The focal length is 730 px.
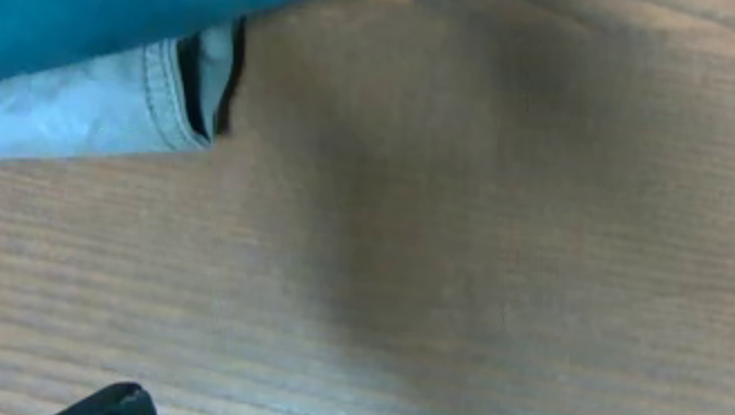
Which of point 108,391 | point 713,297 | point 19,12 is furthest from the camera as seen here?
point 713,297

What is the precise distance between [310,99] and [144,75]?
60mm

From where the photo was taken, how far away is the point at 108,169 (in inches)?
11.14

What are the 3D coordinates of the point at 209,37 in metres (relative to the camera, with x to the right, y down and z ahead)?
(-0.054, -0.060, 0.268)

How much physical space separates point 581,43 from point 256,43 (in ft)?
0.420

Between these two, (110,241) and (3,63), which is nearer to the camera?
(3,63)

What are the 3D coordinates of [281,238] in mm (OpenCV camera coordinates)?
(-29, 11, 273)

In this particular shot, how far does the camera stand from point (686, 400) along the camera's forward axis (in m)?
0.250

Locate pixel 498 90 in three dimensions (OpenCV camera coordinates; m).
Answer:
(0.051, -0.046, 0.280)

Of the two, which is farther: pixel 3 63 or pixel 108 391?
pixel 3 63

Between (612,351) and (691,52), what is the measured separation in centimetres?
12.5

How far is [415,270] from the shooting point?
0.876 feet

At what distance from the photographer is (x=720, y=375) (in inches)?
9.87

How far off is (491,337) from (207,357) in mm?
98

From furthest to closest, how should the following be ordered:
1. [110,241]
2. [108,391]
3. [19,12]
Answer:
[110,241] > [19,12] > [108,391]

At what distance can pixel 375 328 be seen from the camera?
0.264 metres

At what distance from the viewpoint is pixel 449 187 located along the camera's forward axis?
0.273 meters

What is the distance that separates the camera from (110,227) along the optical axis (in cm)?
27.8

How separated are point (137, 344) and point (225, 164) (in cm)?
6.8

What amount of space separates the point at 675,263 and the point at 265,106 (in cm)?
16.6

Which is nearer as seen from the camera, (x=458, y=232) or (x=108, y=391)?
(x=108, y=391)

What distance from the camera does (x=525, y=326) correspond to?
0.260 m

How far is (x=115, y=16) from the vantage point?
9.16 inches
